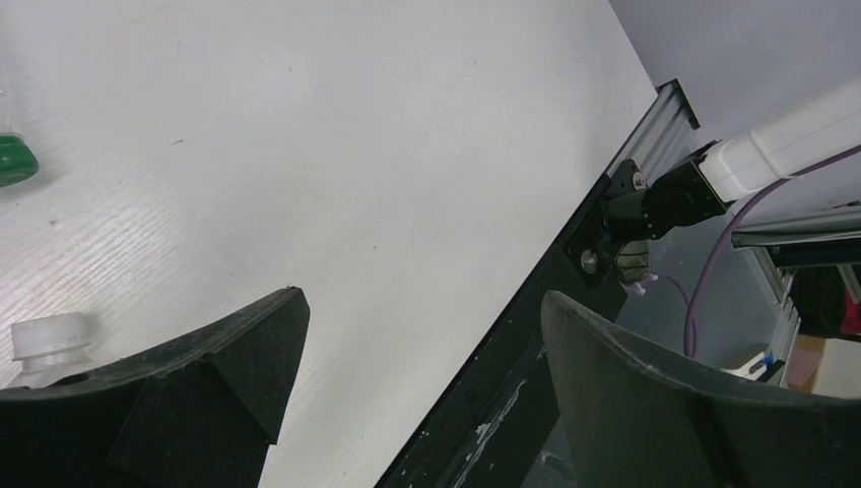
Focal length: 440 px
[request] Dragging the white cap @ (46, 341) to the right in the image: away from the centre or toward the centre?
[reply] toward the centre
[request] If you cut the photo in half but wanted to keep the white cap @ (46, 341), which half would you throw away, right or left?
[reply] right
